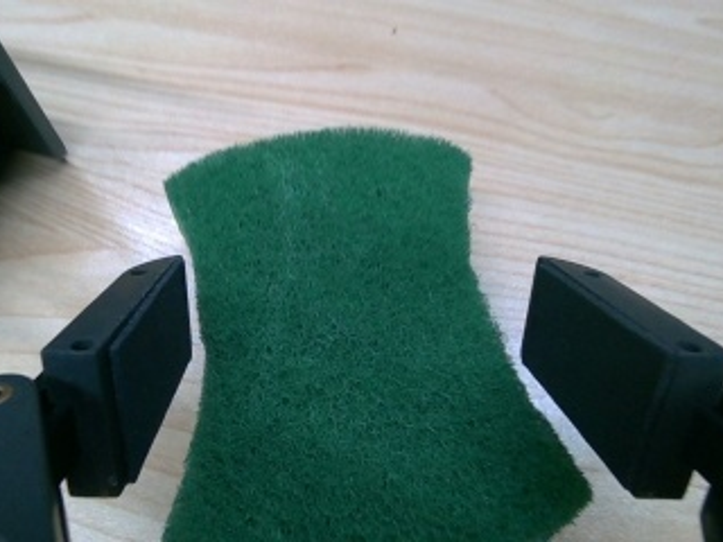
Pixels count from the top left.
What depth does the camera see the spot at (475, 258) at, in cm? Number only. 14.2
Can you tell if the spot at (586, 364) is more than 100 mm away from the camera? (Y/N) N
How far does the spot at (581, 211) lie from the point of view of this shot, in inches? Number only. 6.0
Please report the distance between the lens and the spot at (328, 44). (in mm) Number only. 182
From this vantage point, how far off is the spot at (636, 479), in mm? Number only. 76
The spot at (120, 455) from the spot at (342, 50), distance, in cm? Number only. 15.9
